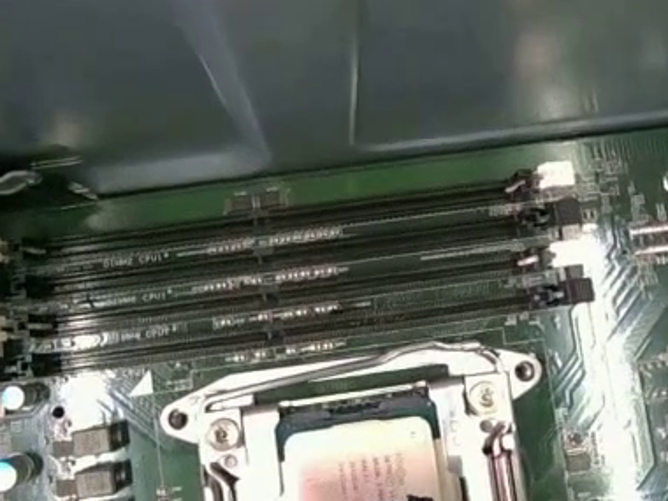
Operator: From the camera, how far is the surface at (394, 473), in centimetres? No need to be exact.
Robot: Roughly 18 cm
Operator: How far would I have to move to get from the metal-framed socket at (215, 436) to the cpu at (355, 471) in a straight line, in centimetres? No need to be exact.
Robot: Roughly 4 cm
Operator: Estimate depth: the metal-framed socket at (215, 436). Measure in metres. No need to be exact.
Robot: Roughly 0.18 m
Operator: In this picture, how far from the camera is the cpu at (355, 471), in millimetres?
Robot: Roughly 178 mm
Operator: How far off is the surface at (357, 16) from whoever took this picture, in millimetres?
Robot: Roughly 112 mm
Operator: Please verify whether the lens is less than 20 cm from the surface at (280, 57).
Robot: Yes
